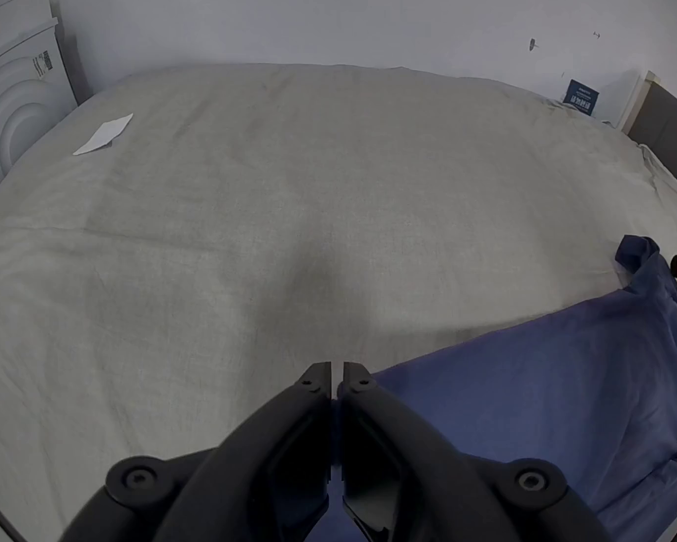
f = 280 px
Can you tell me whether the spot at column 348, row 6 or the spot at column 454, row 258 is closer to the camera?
the spot at column 454, row 258

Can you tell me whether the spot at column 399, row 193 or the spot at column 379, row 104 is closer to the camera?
the spot at column 399, row 193

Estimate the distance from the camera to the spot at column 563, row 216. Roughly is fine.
approx. 31 cm

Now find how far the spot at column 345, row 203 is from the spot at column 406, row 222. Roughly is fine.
approx. 7 cm

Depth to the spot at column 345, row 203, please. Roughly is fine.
approx. 29 cm

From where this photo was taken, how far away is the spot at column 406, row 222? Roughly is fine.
approx. 28 cm

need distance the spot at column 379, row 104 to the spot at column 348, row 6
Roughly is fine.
approx. 42 cm

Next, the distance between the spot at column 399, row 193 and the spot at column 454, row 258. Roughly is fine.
approx. 10 cm

